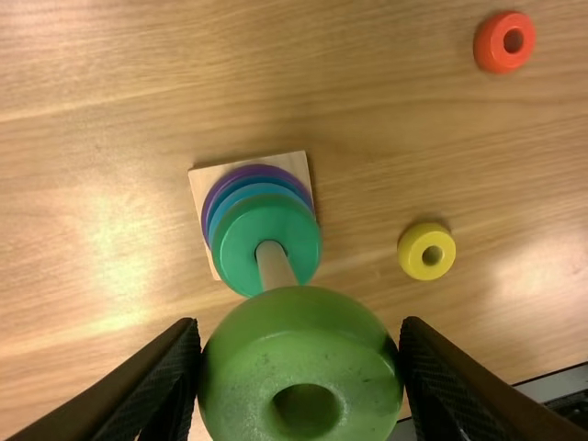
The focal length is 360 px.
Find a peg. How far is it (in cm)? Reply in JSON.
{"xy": [274, 267], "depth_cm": 15.5}
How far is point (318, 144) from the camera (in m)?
0.276
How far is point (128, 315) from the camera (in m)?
0.282
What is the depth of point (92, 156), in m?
0.249
